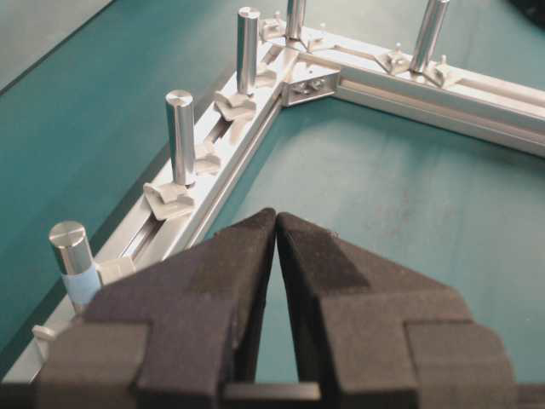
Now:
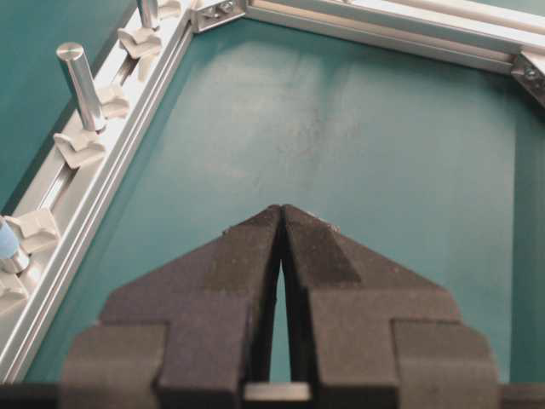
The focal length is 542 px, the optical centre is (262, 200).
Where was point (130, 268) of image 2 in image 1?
hidden
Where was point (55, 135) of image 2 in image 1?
[145, 185]
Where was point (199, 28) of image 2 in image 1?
[289, 102]
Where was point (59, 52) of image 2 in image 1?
[168, 97]
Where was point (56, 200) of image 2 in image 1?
[138, 251]
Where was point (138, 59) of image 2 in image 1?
[231, 121]
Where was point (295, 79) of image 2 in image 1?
[383, 159]
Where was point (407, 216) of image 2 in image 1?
[507, 309]
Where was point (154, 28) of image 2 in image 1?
[249, 95]
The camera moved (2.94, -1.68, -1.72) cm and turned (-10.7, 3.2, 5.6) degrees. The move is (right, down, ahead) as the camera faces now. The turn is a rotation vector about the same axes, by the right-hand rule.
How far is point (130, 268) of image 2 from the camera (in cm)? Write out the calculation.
Match in image 1: hidden, so can't triangulate
Depth ≈ 27.0 cm
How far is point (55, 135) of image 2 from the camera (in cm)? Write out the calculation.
Match in image 1: (145, 185)
Lens distortion: small
Corrected for the turn = (145, 185) rotated by (10.7, -3.2, -5.6) degrees = (104, 95)
Shift in x = 104 - 55 = 49 px
Pixels from centre = 104 - 262 = -158 px
Depth = (focal length * move right - pixels from centre * move ahead) / shift = (542 * 2.94 - (-158) * (-1.72)) / 49 = (1593.48 - 271.76) / 49 = 1321.72 / 49 = 27.0 cm
